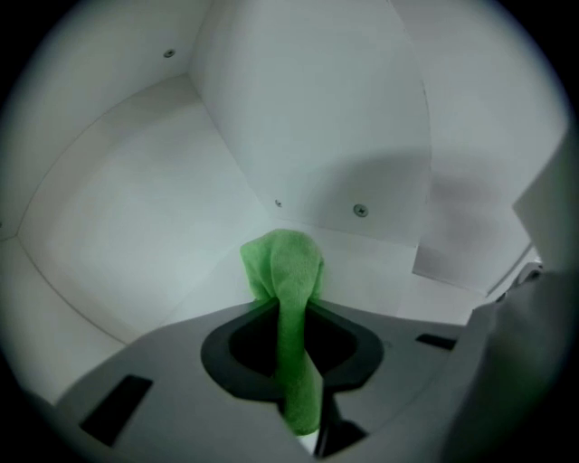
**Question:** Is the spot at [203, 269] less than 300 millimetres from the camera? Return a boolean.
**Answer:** true

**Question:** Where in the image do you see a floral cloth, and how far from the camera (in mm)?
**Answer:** There isn't a floral cloth in this view.

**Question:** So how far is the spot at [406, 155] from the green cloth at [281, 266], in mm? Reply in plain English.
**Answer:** The real-world distance between the spot at [406, 155] and the green cloth at [281, 266] is approximately 116 millimetres.

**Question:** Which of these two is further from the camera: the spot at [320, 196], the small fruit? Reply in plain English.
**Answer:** There isn't a small fruit in this view.

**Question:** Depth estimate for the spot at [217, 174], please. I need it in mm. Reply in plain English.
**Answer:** Seen from the camera, the spot at [217, 174] lies at a depth of 192 millimetres.

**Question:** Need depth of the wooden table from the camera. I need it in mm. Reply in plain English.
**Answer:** I can't find the wooden table in this picture.

